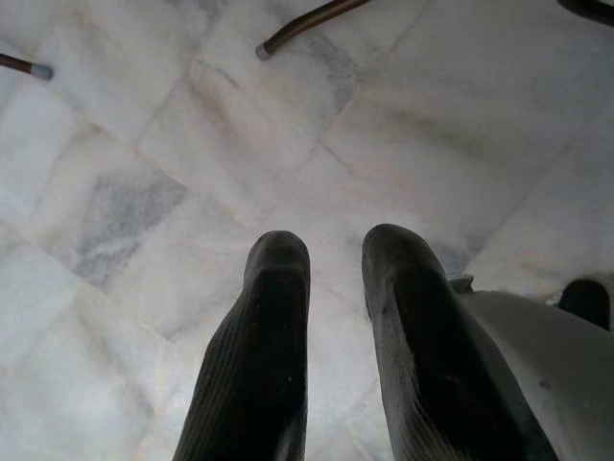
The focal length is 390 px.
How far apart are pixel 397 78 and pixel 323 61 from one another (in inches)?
4.91

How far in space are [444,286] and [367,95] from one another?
61.6cm

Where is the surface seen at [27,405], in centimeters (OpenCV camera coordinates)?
(-51.2, 31.9, 70.7)

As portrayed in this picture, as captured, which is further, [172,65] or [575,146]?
[172,65]

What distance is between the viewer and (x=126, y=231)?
2.254 feet

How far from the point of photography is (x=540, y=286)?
1.964 ft

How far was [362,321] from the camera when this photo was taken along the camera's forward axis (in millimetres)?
630

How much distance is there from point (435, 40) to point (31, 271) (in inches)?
31.93

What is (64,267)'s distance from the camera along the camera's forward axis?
70.2 cm

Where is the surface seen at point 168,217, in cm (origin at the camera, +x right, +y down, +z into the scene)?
(-24.5, -2.2, 67.7)

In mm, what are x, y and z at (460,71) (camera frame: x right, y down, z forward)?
(241, -252, 619)

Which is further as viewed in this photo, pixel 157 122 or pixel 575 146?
pixel 157 122

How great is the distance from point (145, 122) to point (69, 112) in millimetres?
152

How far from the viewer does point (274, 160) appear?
65.6 cm

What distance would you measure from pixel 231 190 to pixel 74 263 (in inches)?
12.59

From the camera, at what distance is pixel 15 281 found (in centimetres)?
71.4

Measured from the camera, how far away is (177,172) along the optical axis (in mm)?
676

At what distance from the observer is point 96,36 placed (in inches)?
27.81

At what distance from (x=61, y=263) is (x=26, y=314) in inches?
4.59

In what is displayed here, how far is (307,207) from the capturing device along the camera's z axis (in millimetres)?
647
